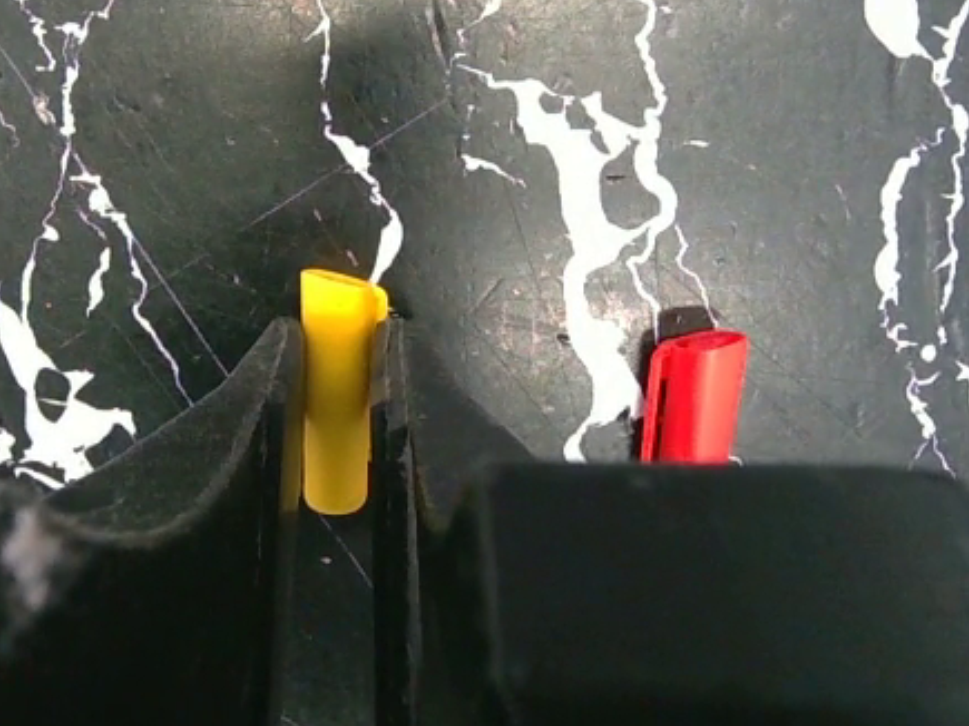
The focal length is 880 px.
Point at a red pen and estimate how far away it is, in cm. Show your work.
Position in the image: (698, 368)
Edge pixels: (646, 392), (739, 402)
Size in pixels = sqrt((739 - 646)**2 + (402 - 392)**2) = 94 px
Real size ~ 1.5 cm
Depth = focal length * real size / size in pixels = 880 * 1.5 / 94 = 14.0 cm
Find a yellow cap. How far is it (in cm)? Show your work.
Position in the image: (341, 308)
Edge pixels: (344, 277), (344, 513)
Size in pixels = 513 - 277 = 236 px
Real size ~ 4.1 cm
Depth = focal length * real size / size in pixels = 880 * 4.1 / 236 = 15.3 cm
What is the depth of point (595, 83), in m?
0.145
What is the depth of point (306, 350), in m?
0.144
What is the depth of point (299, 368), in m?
0.125
